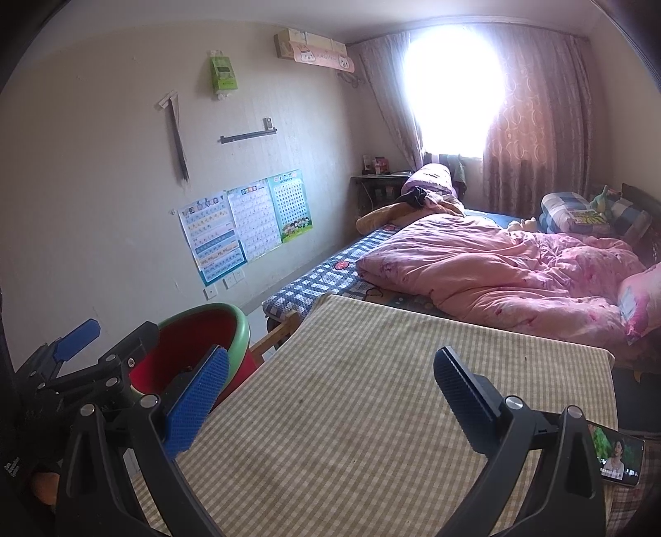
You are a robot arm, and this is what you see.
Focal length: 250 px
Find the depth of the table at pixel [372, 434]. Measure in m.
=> 0.239m.
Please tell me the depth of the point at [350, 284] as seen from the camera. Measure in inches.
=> 45.3in.
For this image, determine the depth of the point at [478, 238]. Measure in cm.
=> 101.4cm.
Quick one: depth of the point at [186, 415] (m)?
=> 0.067m.
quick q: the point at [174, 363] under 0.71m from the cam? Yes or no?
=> Yes.
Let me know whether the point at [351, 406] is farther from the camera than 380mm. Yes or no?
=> No.
